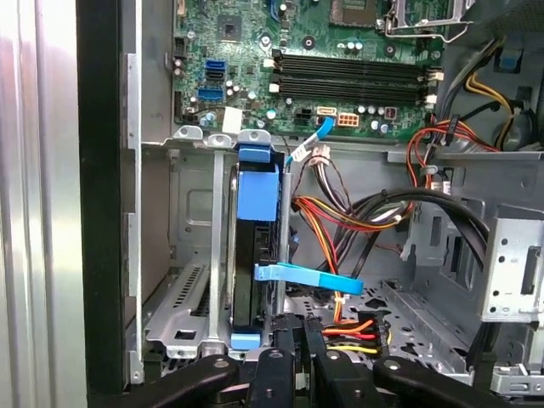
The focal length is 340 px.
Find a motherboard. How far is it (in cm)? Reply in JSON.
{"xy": [290, 64], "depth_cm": 30.0}
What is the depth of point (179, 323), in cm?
21.6
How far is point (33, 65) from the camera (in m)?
0.314
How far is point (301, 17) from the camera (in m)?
0.301
